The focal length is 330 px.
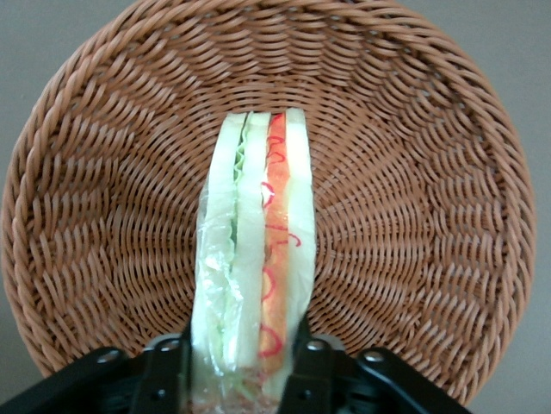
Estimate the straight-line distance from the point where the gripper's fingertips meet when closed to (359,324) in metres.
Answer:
0.103

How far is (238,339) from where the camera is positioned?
125mm

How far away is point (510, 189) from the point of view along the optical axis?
7.10 inches

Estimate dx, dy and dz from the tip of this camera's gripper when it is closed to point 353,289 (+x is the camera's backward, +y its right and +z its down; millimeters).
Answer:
(-68, 64, 1)

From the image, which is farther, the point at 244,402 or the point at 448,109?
the point at 448,109

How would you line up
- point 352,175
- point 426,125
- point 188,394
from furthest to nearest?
1. point 352,175
2. point 426,125
3. point 188,394

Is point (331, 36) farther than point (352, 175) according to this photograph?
No

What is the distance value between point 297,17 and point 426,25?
0.065 meters

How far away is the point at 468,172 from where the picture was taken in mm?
195

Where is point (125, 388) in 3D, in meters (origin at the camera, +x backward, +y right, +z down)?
(-0.104, -0.048, 0.055)

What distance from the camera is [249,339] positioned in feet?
0.411

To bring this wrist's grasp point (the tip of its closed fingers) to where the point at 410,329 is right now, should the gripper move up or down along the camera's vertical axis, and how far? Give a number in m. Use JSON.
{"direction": "down", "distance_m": 0.029}

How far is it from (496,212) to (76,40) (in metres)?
0.278

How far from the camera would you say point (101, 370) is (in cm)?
10.2

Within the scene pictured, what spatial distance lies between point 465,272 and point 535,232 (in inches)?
1.73

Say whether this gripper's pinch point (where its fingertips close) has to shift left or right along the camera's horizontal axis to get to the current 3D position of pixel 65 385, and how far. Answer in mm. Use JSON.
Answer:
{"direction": "left", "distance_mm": 49}

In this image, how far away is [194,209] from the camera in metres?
0.222

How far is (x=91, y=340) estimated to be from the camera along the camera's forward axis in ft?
0.675

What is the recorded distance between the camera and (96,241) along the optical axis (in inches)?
8.45

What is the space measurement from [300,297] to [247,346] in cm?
2.7

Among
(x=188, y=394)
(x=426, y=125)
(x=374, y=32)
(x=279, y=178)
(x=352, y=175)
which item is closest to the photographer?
(x=188, y=394)

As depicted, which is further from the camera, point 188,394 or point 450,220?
point 450,220

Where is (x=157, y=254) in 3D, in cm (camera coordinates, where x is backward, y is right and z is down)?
(-22.2, -8.0, 2.8)

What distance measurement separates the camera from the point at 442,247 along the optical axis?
0.221m

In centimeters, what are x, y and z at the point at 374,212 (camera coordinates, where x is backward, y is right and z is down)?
(-22.5, 6.5, 0.1)

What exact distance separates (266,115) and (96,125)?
0.318ft

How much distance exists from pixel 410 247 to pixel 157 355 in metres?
0.177
